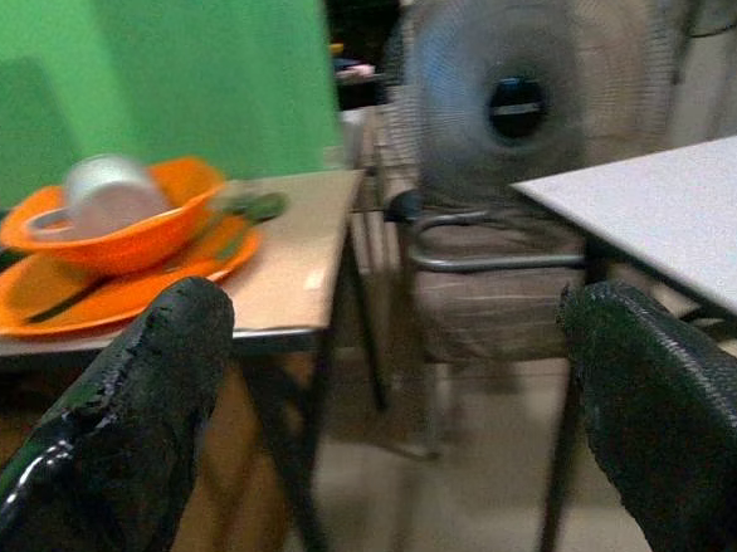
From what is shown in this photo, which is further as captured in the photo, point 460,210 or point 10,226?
point 460,210

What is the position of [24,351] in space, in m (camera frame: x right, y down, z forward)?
(-0.224, 0.049, 0.331)

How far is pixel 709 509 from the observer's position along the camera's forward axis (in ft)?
0.21

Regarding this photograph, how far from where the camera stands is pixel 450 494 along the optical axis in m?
0.91

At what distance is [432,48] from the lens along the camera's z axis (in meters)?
0.78

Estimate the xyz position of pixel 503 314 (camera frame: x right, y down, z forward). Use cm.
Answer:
(20.9, 6.0, 79.2)

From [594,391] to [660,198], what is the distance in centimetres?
43.2

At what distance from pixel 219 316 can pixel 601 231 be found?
0.39 meters

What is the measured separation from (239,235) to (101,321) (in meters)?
0.14

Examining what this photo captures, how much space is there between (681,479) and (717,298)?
0.30m

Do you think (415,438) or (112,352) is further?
(415,438)

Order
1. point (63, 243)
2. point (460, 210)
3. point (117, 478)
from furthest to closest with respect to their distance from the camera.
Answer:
1. point (460, 210)
2. point (63, 243)
3. point (117, 478)

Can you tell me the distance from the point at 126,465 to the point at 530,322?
0.78m

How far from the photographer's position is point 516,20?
0.75 metres

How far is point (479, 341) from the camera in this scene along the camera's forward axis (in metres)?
0.82

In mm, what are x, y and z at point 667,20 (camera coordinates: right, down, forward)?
(431, -369, 728)

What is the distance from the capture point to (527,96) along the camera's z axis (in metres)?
0.78

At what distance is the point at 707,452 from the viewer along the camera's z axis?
0.206ft

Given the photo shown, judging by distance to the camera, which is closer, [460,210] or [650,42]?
[650,42]

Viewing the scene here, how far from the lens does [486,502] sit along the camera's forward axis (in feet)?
2.91

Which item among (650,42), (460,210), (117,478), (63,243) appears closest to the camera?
(117,478)

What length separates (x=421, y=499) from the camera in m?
0.91

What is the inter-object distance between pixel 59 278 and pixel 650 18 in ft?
2.71
